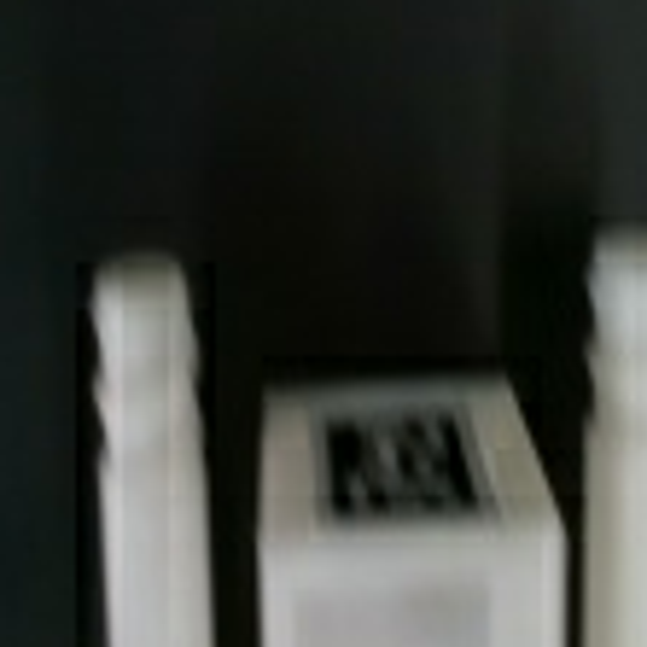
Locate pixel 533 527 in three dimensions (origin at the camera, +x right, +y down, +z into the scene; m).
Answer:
(0.028, 0.015, 0.124)

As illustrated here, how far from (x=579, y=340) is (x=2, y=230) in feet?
0.299

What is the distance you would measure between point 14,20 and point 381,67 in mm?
55

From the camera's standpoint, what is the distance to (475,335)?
0.482ft

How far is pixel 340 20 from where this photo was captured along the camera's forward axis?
0.452 feet

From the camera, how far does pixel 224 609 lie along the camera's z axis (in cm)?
15.3

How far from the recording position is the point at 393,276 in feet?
0.475

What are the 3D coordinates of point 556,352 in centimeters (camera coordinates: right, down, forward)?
(3.7, 0.3, 14.8)

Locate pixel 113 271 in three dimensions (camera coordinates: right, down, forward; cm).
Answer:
(-3.3, -0.5, 14.3)

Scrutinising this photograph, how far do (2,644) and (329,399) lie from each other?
59 millimetres

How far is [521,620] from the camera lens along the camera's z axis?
0.129m

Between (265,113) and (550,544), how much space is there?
2.15 inches

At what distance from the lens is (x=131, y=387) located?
126mm

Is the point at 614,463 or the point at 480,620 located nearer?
the point at 614,463

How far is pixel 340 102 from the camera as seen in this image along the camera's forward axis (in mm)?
140

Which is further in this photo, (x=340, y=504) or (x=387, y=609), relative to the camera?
(x=387, y=609)

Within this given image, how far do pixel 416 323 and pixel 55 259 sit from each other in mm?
57

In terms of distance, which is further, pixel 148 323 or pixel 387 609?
pixel 387 609

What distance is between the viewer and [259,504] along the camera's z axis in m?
0.151

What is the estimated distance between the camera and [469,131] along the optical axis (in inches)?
5.57
